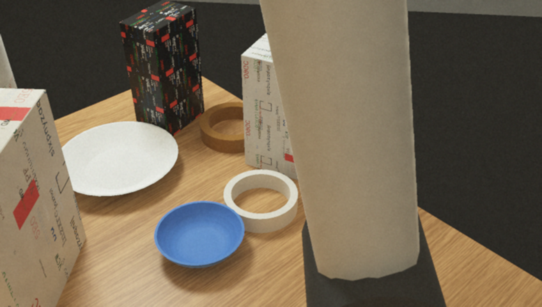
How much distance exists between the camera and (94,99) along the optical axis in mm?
2334

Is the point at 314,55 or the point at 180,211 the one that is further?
the point at 180,211

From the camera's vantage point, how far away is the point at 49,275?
23.81 inches

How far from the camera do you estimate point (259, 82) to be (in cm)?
72.5

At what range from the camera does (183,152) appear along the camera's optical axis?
84.1 centimetres

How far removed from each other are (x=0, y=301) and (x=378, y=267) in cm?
36.5

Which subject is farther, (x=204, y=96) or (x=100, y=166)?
(x=204, y=96)

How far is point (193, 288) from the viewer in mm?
643

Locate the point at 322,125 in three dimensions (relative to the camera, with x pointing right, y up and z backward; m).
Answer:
(0.027, 0.015, -0.301)

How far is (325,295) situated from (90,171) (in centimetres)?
51.2

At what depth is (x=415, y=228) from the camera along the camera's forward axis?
1.229 feet

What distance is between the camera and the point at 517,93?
2.363m

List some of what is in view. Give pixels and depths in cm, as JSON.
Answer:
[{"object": "box", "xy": [164, 65], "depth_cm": 80.0}, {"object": "plate", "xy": [119, 158], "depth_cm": 82.4}]

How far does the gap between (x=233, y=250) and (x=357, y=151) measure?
1.222 feet

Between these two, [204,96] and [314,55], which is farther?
[204,96]

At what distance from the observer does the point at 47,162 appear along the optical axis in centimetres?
59.0

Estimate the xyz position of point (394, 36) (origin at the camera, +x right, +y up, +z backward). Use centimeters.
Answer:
(6.0, 5.7, -28.0)

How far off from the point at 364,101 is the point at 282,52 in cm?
4.8
